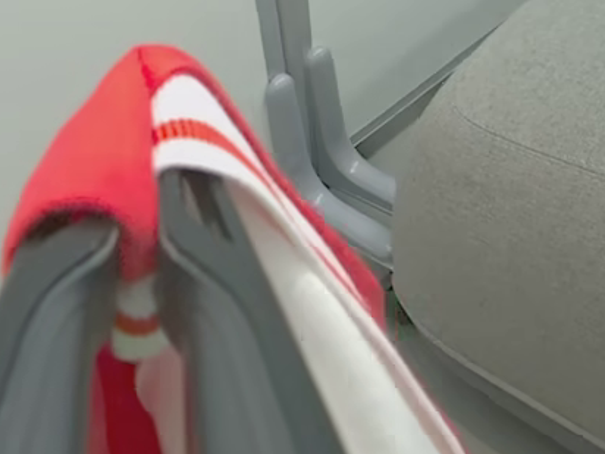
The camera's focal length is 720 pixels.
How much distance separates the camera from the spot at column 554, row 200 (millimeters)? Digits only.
533

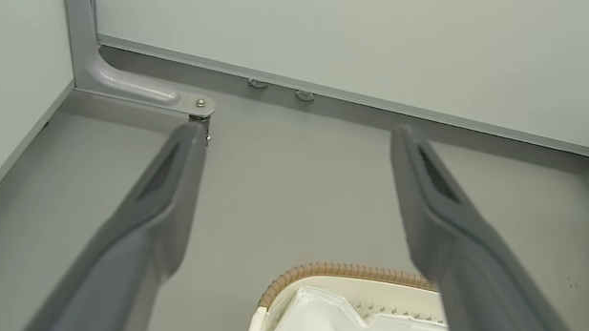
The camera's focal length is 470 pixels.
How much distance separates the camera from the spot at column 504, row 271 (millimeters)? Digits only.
73

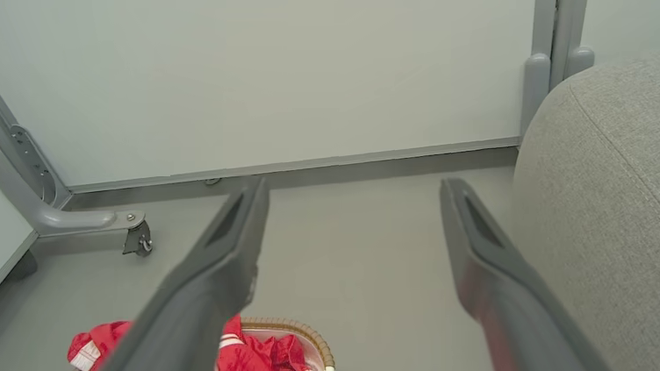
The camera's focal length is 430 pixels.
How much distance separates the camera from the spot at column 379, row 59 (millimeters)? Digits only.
696

